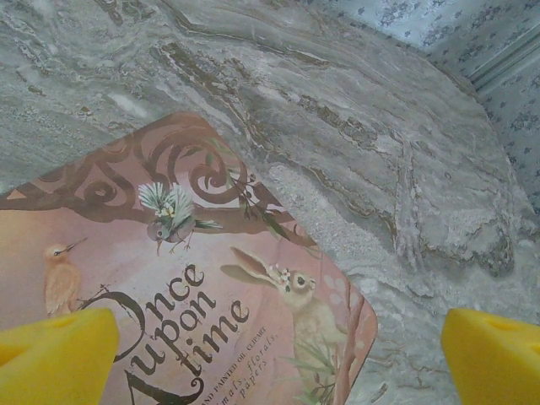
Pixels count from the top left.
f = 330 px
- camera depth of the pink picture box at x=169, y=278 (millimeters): 152
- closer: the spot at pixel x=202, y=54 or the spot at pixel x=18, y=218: spot at pixel x=18, y=218
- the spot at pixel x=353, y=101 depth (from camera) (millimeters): 444
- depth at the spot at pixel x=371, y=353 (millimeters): 292
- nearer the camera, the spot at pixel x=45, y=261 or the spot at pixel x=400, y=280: spot at pixel x=45, y=261
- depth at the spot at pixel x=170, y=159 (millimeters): 177
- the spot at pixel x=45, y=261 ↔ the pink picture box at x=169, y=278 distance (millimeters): 49
